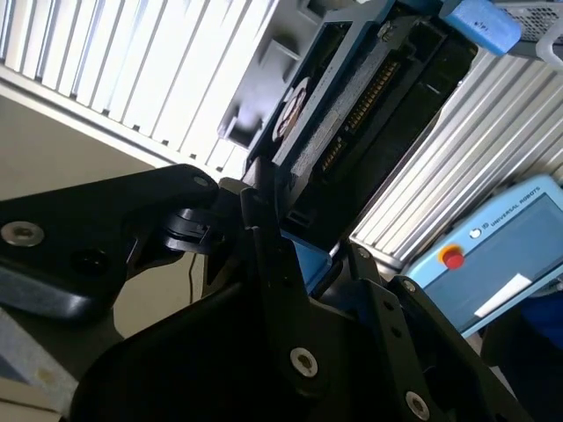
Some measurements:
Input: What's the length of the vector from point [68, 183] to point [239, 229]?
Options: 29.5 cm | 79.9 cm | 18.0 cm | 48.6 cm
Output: 48.6 cm
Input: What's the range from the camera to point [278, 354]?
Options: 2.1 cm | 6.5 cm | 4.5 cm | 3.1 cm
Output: 6.5 cm
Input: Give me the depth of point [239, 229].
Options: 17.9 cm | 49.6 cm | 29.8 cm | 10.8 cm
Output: 10.8 cm
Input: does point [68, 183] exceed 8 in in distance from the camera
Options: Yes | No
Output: Yes
